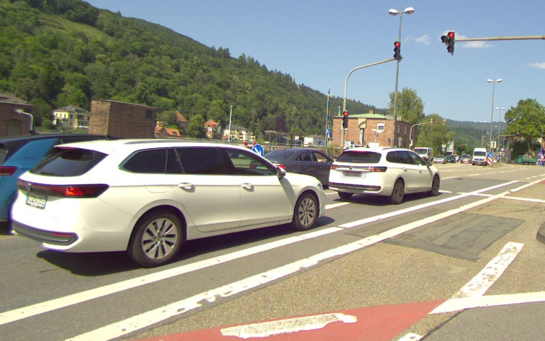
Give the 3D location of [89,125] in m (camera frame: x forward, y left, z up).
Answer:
(79.88, 33.75, 8.27)

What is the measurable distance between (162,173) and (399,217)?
16.5ft

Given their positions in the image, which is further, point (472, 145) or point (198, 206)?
point (472, 145)

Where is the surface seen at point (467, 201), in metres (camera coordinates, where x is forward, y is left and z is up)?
(10.79, -5.39, -0.83)

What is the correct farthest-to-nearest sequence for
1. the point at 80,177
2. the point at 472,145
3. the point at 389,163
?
1. the point at 472,145
2. the point at 389,163
3. the point at 80,177

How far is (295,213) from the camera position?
6829 millimetres

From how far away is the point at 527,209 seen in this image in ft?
31.4

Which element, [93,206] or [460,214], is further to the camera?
[460,214]

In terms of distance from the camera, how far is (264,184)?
6366 millimetres

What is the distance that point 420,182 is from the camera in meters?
11.9

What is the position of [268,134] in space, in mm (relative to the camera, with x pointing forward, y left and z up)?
(36912, 334, 3096)

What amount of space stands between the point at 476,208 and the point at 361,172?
293cm

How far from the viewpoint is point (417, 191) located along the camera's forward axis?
12.7 meters

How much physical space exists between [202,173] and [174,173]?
16.6 inches

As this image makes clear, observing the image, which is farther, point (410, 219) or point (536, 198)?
point (536, 198)

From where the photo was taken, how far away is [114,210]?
184 inches

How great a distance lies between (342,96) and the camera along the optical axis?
20.8m

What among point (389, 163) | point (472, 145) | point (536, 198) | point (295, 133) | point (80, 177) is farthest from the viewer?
point (472, 145)

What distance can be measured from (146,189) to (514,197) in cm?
1146

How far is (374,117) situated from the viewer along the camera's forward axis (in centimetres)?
6653

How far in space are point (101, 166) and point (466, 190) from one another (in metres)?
12.3

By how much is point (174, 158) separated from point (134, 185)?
66cm

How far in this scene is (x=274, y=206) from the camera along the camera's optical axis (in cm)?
657
